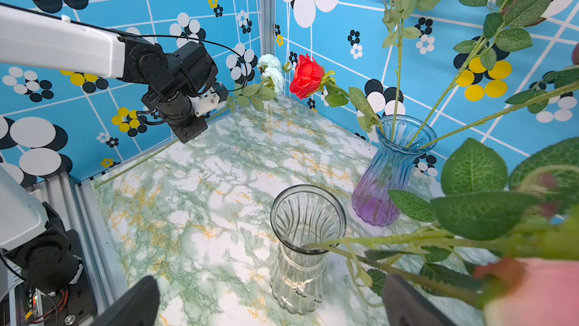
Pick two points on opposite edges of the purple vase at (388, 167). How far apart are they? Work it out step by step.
True span ≈ 22.3 cm
Edge pixels: (362, 219), (414, 118)
Span in the image = √((414 − 362)² + (219 − 118)²) = 114 px
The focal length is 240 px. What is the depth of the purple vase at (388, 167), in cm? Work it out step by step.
Distance from the camera = focal length × true span / span in the image = 240 × 22.3 / 114 = 46.9 cm
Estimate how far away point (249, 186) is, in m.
0.626
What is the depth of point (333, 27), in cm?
67.4
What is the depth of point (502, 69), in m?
0.448
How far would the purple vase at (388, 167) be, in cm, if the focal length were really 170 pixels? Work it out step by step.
Distance from the camera = focal length × true span / span in the image = 170 × 22.3 / 114 = 33.3 cm
